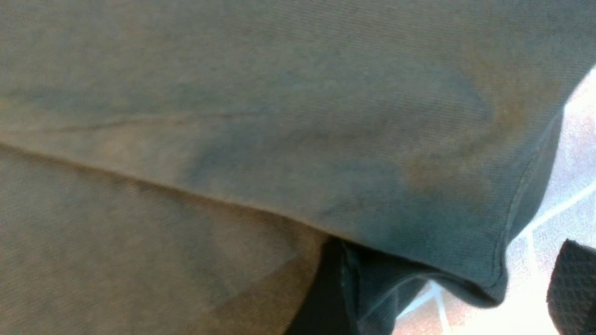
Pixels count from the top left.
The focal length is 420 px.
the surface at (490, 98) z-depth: 13 centimetres
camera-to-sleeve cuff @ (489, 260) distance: 13 centimetres
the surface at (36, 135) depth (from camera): 9 centimetres
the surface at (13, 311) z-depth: 9 centimetres
